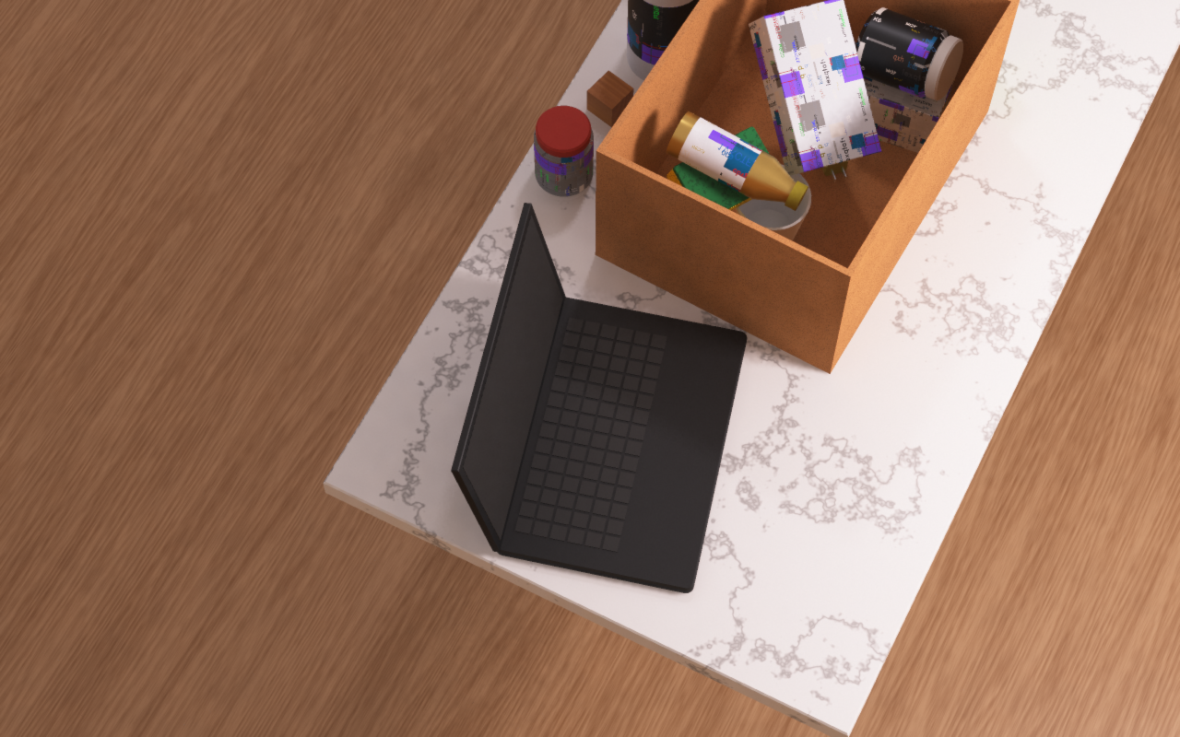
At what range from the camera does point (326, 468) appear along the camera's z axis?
3139mm

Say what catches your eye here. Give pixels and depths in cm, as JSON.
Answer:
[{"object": "jar", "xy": [563, 151], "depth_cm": 252.6}, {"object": "bottle", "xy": [734, 162], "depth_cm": 243.7}]

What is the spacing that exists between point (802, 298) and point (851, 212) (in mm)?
234

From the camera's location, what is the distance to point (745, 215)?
8.472 feet

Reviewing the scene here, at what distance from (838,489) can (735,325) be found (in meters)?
0.23

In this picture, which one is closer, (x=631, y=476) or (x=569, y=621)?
(x=631, y=476)

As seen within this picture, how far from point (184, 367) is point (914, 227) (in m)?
1.15

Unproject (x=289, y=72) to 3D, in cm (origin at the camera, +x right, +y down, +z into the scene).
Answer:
(-45.5, -44.8, 343.6)

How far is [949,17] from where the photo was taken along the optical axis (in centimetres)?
255.0

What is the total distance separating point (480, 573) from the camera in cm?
306.9

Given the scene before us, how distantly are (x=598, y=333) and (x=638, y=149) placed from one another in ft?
0.68

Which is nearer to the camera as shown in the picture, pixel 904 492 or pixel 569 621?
pixel 904 492

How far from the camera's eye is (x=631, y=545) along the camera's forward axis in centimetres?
240.4

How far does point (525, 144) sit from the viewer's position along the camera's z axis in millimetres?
3379

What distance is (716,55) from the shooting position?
8.592 ft

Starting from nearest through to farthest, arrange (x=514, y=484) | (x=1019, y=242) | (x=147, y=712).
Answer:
(x=514, y=484) < (x=1019, y=242) < (x=147, y=712)

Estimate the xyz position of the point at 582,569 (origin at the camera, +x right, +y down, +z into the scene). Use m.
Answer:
(-0.008, 0.212, 2.395)

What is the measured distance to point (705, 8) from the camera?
2.48 meters
